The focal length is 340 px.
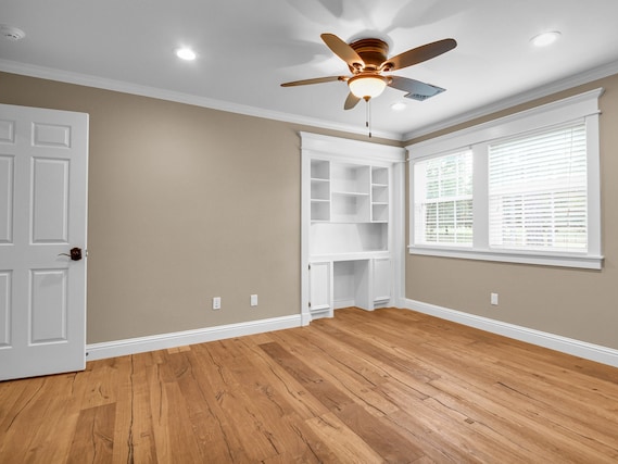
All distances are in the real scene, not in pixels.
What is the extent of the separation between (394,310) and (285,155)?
9.00ft

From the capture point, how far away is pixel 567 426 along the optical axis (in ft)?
6.58

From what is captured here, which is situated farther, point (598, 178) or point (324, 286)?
point (324, 286)

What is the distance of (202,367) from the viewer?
3.00 metres

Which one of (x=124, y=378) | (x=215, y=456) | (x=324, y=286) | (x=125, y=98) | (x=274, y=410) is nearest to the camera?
(x=215, y=456)

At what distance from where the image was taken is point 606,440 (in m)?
1.86

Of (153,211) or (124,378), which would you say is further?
(153,211)

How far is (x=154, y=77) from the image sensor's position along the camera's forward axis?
321 centimetres

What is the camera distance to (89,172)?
127 inches

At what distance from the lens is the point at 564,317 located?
3230 millimetres

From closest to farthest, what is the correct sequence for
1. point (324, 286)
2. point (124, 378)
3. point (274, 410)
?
1. point (274, 410)
2. point (124, 378)
3. point (324, 286)

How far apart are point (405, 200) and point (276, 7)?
3.55m

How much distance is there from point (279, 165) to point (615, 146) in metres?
3.32

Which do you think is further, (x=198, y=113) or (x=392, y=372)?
(x=198, y=113)

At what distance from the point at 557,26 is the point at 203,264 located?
146 inches

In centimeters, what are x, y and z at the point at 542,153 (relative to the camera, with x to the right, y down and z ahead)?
(244, -82, 344)

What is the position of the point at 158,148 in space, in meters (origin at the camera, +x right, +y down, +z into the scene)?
(-1.54, -0.86, 3.50)

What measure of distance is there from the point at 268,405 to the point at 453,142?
3789 millimetres

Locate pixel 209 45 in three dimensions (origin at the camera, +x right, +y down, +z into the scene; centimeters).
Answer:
(-78, -146, 265)

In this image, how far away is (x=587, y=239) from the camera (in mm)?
3070

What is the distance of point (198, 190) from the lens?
12.1 ft

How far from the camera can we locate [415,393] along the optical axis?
2463 millimetres

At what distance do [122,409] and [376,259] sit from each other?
3611mm
